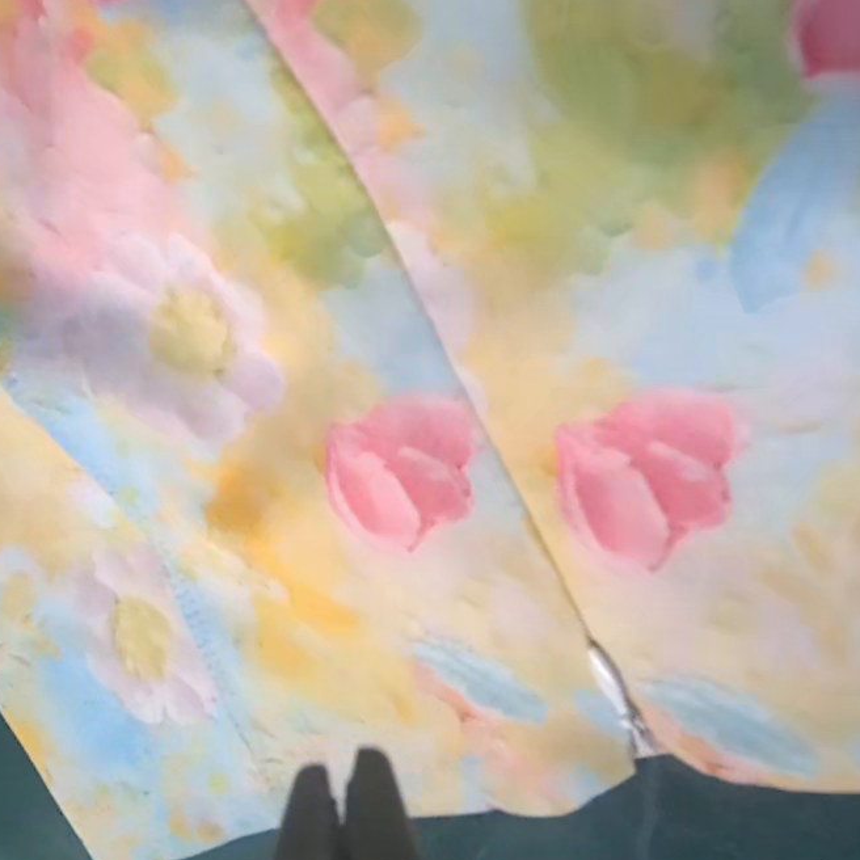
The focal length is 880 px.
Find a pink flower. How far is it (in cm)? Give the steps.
Position in the image: (645, 466)
Edge pixels: (566, 516), (745, 441)
Size in pixels = √((745 − 566)² + (516 − 441)²) = 194 px
Physical size ≈ 3.4 cm
Depth = focal length × physical size ÷ size in pixels = 880 × 3.4 ÷ 194 = 15.4 cm
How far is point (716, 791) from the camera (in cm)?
17.7
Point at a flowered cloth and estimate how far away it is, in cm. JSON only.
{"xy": [479, 126], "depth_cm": 14.2}
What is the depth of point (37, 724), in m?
0.277
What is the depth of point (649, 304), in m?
0.140
